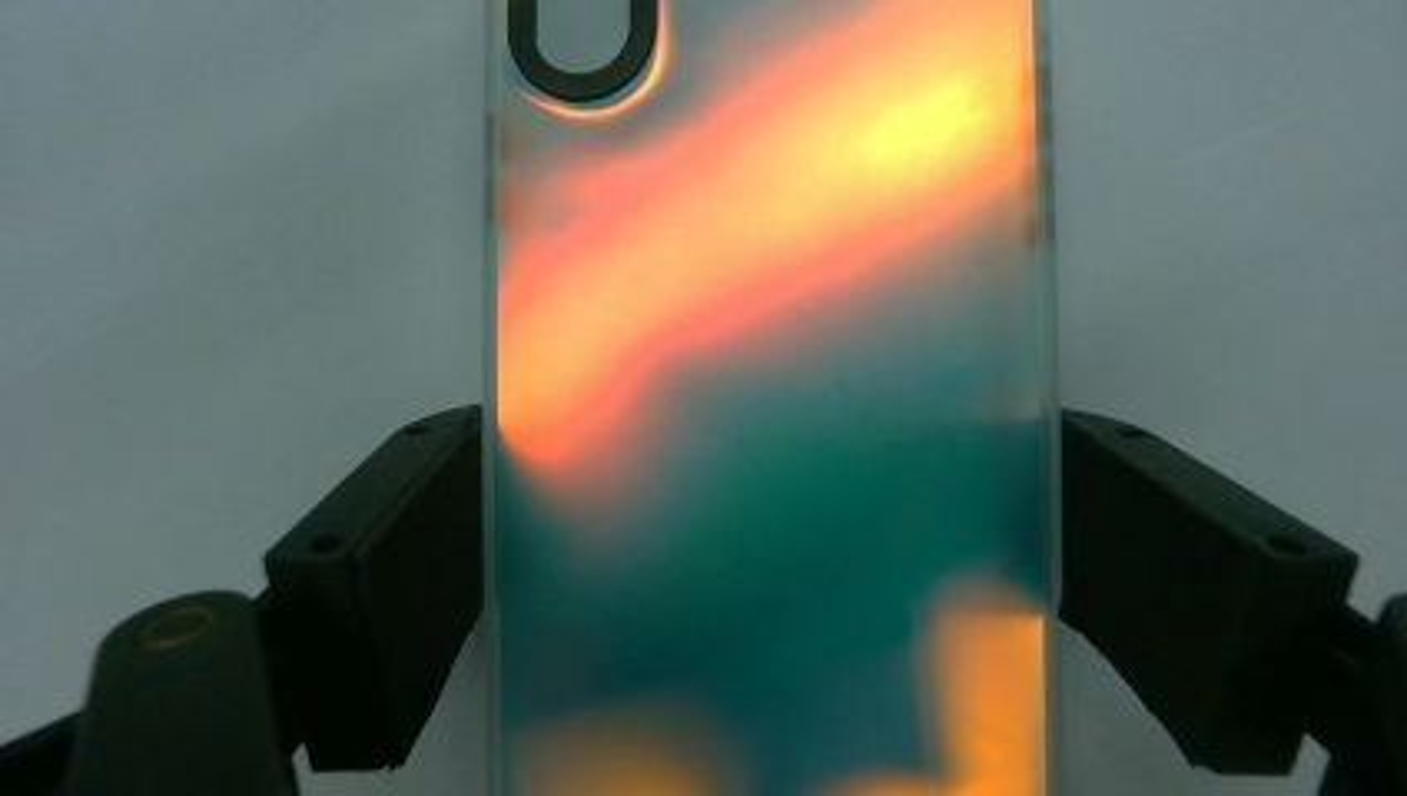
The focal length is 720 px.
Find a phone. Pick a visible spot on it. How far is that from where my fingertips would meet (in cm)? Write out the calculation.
Where the fingertips would meet: at (764, 446), depth ~ 11.4 cm
Phone: at (771, 416), depth ~ 8.4 cm
Forward = object depth - fingertip depth = 8.4 - 11.4 = -3.0 cm
Right of the fingertips ~ -0.2 cm
Down from the fingertips ~ -0.5 cm
Straight-line distance = sqrt(forward**2 + right**2 + down**2) = sqrt((-3.0)**2 + (-0.2)**2 + (-0.5)**2) = 3.0 cm
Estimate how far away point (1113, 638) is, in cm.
7.6
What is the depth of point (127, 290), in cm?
10.4
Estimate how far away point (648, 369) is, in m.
0.09
